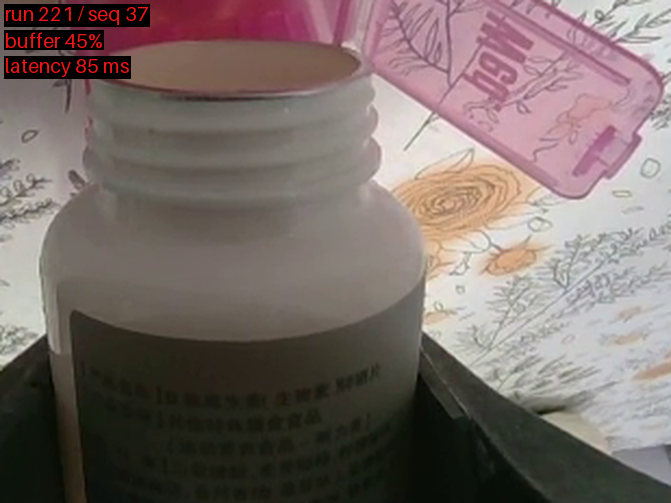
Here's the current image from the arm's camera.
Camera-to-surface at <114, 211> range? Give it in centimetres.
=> The depth is 9.6 centimeters.
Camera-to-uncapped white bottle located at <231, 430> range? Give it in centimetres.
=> Estimated at 9.6 centimeters.
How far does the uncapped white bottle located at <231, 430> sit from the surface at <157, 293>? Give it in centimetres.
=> I'd say 1.8 centimeters.
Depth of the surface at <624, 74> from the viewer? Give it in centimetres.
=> 10.0 centimeters.
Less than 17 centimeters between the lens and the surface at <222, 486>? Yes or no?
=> yes
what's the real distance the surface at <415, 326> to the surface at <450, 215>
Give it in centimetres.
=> The distance is about 13.4 centimeters.
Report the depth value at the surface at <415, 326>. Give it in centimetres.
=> About 10.8 centimeters.
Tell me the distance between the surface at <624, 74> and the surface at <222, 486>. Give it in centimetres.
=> They're about 6.6 centimeters apart.
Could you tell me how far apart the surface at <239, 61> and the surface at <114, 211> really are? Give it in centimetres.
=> 2.3 centimeters or so.
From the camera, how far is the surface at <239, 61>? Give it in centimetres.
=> Looks like 9.9 centimeters.
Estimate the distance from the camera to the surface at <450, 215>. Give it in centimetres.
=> That's 23.9 centimeters.
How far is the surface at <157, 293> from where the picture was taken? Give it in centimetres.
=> Somewhere near 9.1 centimeters.
